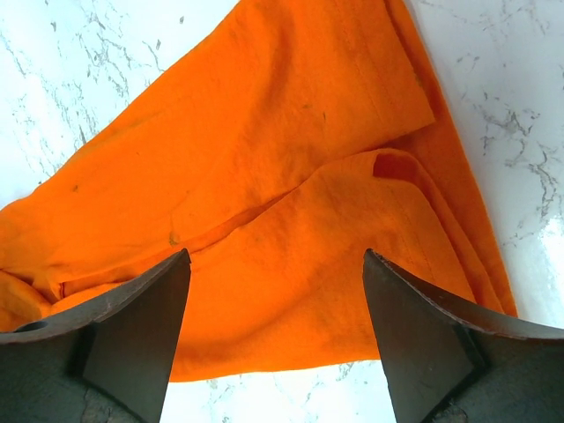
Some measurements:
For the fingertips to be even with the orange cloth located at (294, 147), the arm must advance 7 cm.
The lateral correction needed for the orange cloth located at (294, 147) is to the right.
